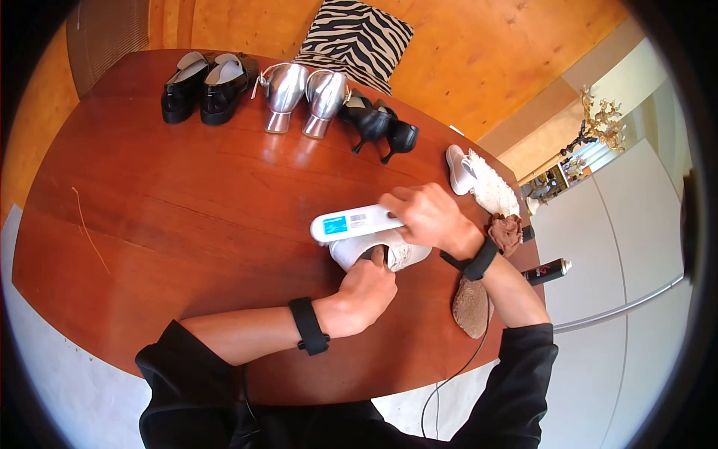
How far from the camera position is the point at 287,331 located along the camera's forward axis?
0.206 meters

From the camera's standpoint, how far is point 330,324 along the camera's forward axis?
0.727 ft

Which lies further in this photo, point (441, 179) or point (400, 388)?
point (441, 179)

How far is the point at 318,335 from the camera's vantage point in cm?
20.8

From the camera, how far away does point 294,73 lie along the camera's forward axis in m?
0.295

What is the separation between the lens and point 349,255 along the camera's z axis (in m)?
0.300

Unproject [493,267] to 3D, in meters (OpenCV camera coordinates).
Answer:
(0.177, 0.050, 0.236)

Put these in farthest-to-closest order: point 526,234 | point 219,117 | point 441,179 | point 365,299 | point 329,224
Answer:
point 526,234 → point 441,179 → point 219,117 → point 329,224 → point 365,299

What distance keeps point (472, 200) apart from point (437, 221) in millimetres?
401

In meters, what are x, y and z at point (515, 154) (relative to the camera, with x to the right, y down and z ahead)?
(1.359, -0.595, 1.436)

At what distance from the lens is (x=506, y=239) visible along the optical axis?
1.663 feet

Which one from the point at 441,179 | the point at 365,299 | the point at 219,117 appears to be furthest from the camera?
the point at 441,179

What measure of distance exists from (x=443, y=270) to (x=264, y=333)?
335mm

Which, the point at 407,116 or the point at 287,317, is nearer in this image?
the point at 287,317

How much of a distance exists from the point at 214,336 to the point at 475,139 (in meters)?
2.018

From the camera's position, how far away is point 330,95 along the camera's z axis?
0.337 meters

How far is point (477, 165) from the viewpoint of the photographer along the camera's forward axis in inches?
25.80

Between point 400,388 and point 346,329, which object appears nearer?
point 346,329

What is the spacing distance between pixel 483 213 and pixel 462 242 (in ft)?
1.379

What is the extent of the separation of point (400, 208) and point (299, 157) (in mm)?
316

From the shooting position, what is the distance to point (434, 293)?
0.387 m

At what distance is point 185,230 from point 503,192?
0.903 meters

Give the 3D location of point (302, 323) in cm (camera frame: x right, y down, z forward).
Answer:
(-4.5, 9.5, 20.8)
